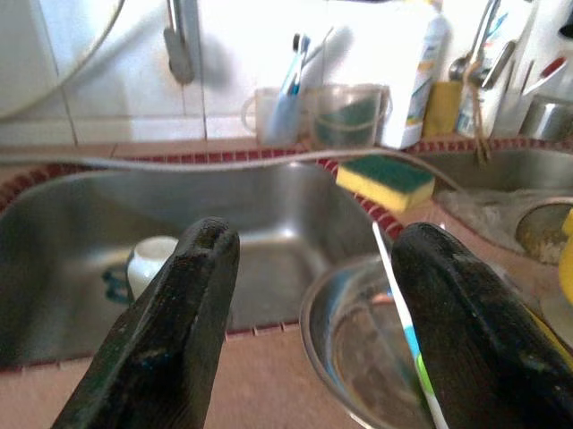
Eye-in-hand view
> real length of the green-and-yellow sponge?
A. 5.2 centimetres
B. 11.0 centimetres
B
